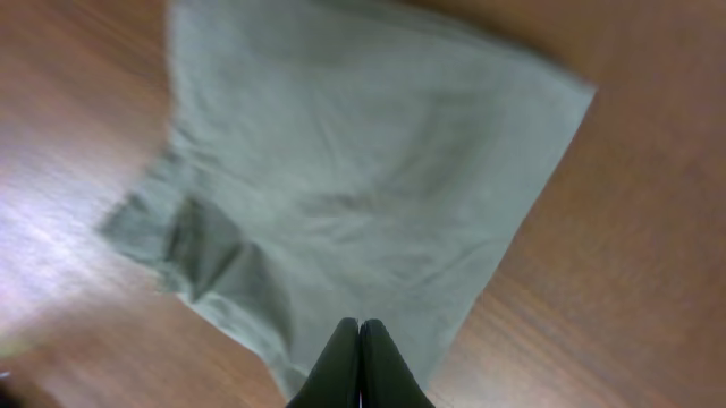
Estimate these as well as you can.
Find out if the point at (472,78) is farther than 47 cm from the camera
Nope.

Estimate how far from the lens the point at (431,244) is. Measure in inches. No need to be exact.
11 in.

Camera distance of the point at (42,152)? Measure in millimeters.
329 mm.

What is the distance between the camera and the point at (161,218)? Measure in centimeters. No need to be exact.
31 cm.

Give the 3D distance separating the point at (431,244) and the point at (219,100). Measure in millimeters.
211 mm.

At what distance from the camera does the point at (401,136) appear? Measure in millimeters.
288 mm.

